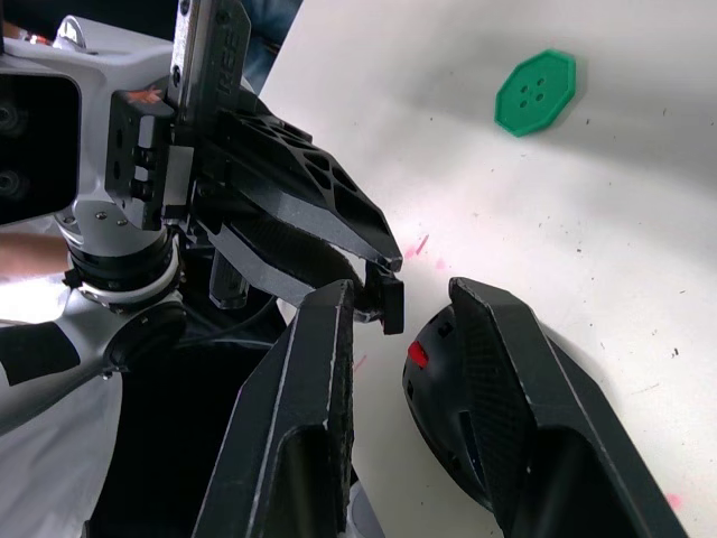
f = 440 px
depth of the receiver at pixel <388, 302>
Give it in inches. approx. 4.2 inches
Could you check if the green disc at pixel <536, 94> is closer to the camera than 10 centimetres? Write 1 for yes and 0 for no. 0
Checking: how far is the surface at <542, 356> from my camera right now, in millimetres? approx. 66 millimetres
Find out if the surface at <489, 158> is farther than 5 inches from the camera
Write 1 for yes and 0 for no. 1
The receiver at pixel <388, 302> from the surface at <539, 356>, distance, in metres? approx. 0.045 metres
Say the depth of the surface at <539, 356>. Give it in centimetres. approx. 6.6 centimetres
